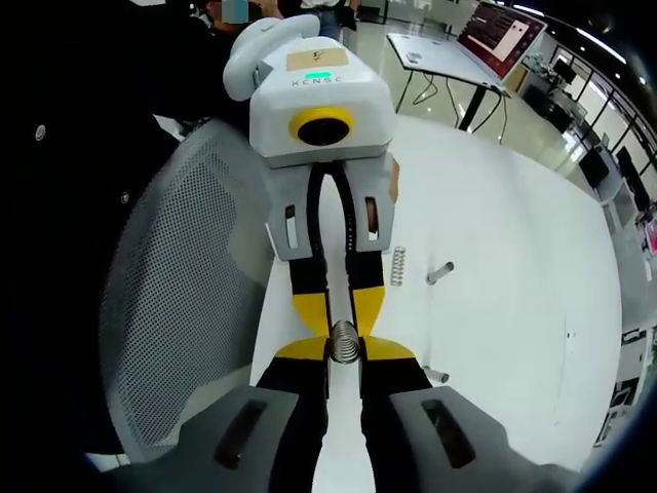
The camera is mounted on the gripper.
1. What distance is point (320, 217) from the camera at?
0.317 metres
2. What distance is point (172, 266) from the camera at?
0.179 metres
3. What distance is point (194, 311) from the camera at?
0.201 metres
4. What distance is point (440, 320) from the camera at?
0.253 metres
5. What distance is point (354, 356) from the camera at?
0.109 metres
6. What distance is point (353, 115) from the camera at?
0.075 metres
